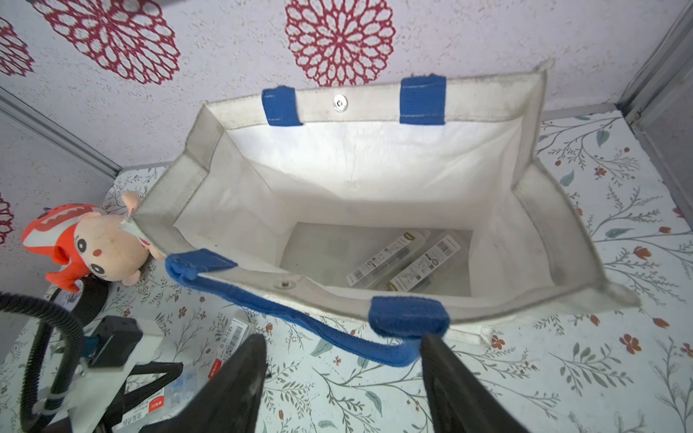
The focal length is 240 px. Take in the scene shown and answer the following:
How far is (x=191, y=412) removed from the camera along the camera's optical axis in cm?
6.0

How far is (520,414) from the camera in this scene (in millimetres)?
256

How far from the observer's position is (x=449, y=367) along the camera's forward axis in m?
0.074

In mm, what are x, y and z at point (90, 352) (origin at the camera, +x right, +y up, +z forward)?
(-222, -115, 212)

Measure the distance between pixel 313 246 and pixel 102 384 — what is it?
26.5 cm

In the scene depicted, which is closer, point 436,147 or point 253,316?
point 436,147

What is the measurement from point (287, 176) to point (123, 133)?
58.4 cm

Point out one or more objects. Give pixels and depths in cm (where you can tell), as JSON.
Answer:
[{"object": "blue strap handle", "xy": [299, 318]}, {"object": "canvas bag", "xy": [375, 169], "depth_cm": 25.4}]

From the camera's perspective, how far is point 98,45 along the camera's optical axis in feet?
1.391

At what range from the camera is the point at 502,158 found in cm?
19.5

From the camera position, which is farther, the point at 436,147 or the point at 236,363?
the point at 436,147

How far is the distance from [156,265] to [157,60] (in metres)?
0.361

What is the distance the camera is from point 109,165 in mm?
704

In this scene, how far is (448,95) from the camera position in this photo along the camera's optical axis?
0.631 feet

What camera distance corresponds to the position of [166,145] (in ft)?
2.059

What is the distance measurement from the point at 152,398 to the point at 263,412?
0.624 feet

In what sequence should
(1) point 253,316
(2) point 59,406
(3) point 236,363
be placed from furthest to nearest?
(1) point 253,316
(2) point 59,406
(3) point 236,363

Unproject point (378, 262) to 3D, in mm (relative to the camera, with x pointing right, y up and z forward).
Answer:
(49, -67, 344)
